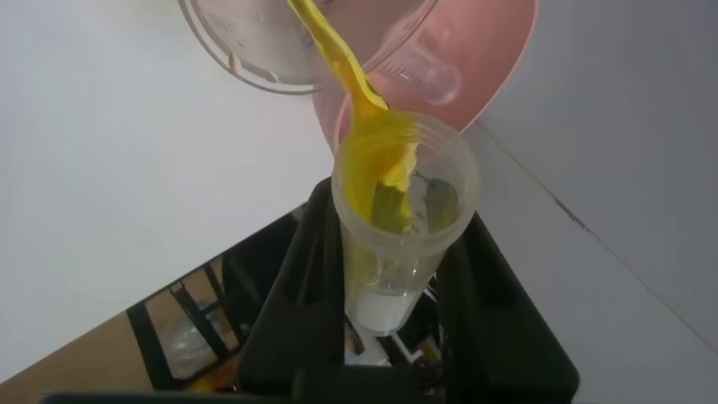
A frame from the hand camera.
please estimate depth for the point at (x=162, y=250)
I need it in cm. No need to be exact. 31 cm.
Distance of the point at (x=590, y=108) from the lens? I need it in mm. 294 mm.
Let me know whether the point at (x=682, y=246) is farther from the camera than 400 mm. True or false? False.
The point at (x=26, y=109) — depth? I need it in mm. 165 mm.
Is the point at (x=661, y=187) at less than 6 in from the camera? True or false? False.
